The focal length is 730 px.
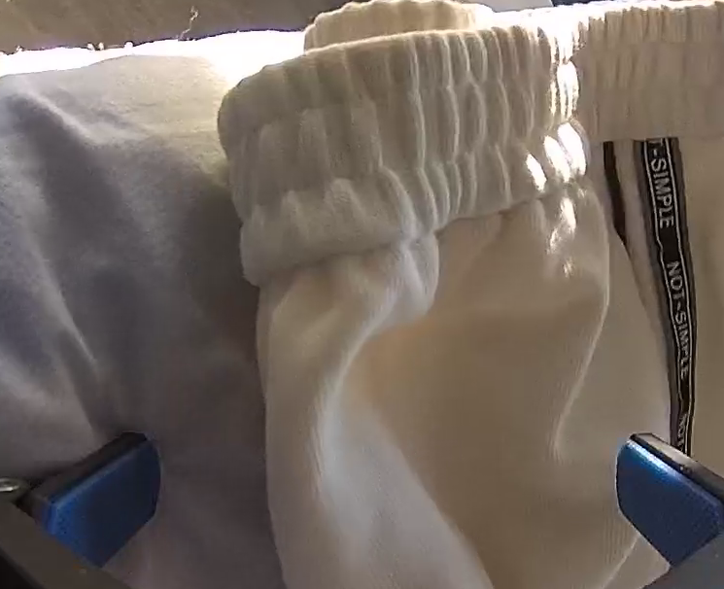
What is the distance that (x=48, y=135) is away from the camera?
153 millimetres

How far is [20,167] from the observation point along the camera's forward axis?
0.479ft

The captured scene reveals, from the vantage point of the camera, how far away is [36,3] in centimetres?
98.0

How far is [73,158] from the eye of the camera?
0.506ft

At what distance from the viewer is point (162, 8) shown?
1.18 meters

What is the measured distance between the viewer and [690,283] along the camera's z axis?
0.23m

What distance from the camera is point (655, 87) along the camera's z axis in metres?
0.20

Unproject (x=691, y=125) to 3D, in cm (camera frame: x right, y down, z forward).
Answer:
(10.3, -5.3, 20.9)

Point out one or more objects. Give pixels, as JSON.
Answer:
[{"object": "elastic waistband", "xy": [482, 106]}]

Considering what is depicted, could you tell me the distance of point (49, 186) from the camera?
150mm
